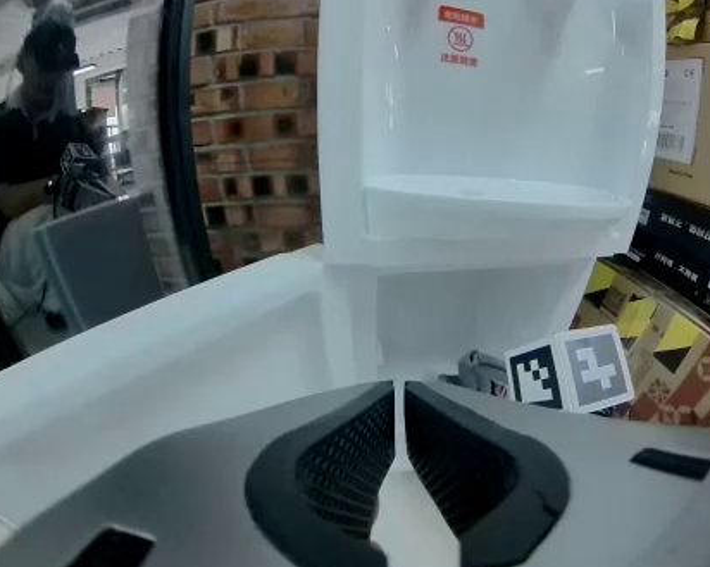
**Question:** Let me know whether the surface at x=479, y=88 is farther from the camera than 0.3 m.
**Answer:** No.

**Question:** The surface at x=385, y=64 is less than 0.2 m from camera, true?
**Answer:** Yes.

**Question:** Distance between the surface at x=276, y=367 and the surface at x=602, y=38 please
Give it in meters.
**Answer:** ~0.366 m.

